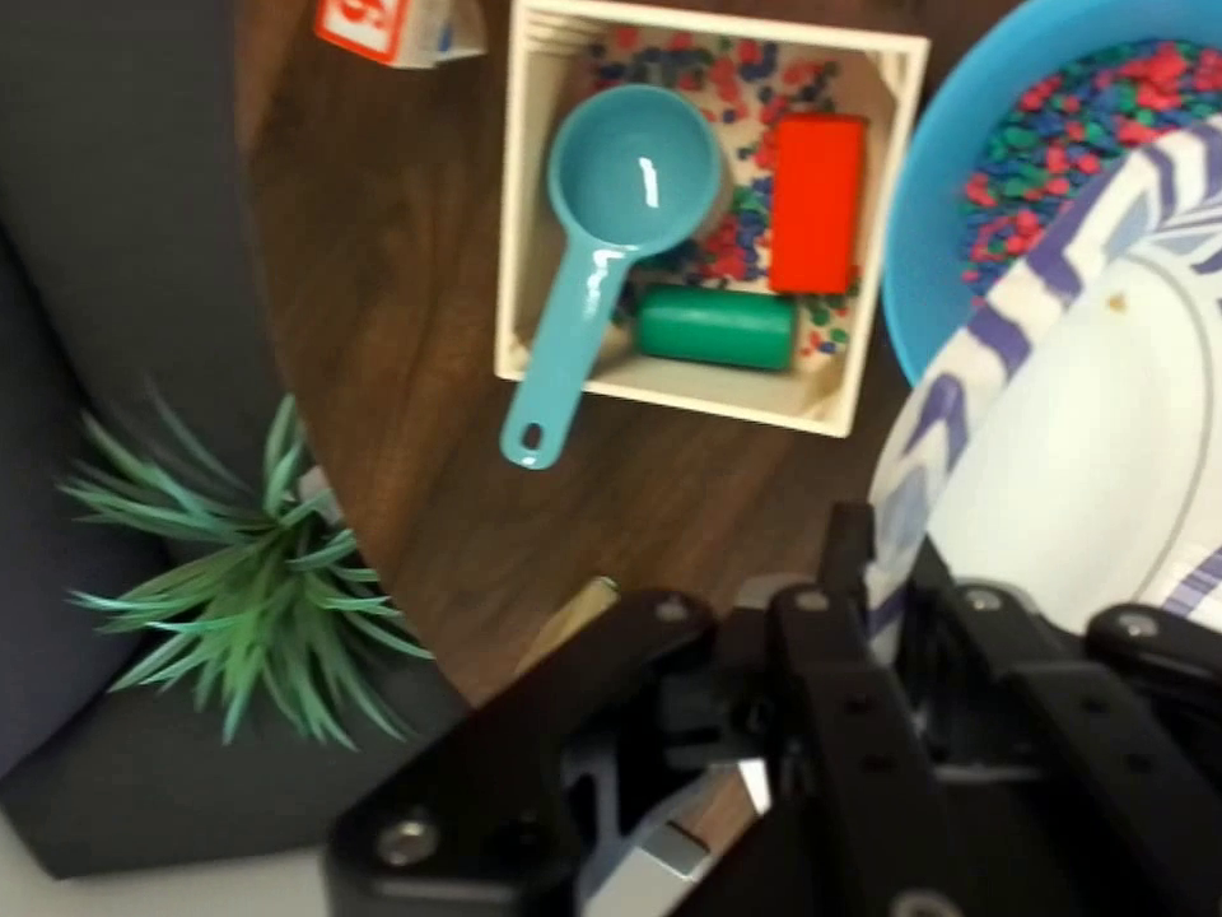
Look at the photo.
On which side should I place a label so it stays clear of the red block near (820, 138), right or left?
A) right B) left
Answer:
B
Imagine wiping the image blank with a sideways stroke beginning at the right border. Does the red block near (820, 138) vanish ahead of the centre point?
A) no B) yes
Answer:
B
